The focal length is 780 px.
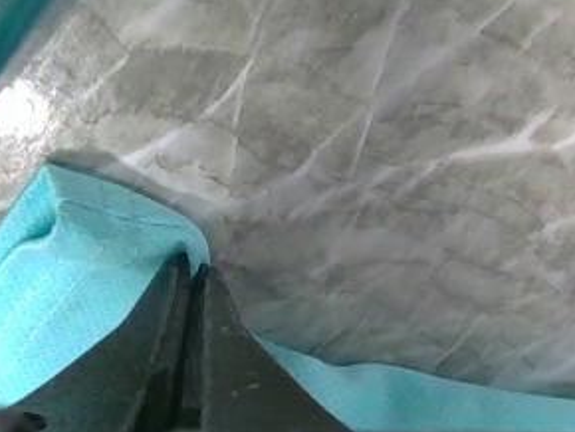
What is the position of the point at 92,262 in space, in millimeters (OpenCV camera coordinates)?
(-37, 9, 146)

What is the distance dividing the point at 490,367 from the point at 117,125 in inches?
3.65

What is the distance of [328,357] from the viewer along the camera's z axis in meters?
0.163

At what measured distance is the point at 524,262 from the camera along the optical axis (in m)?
0.158

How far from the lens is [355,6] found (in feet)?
0.436

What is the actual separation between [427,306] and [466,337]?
12 millimetres

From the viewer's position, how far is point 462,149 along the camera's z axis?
0.480ft

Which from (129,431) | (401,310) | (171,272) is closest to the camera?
(129,431)

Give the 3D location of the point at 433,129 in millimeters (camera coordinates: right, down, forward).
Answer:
(26, -16, 144)

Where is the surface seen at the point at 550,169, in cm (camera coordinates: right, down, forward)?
(4.9, -0.9, 15.0)

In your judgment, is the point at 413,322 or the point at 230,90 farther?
the point at 413,322

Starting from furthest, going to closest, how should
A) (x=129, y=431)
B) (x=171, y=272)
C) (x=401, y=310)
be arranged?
(x=401, y=310) → (x=171, y=272) → (x=129, y=431)

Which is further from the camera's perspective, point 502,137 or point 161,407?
point 502,137

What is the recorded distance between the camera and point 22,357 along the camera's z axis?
0.491 ft

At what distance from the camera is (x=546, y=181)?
5.94 inches

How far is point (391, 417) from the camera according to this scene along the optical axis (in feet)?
0.534

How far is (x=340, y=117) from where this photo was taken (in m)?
0.141

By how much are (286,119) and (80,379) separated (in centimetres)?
6.8

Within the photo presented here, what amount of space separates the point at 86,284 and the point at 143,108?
36 mm

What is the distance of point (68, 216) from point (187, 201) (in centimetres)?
2.2

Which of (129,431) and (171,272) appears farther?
(171,272)

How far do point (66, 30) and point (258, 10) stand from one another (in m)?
0.033

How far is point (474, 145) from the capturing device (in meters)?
0.146
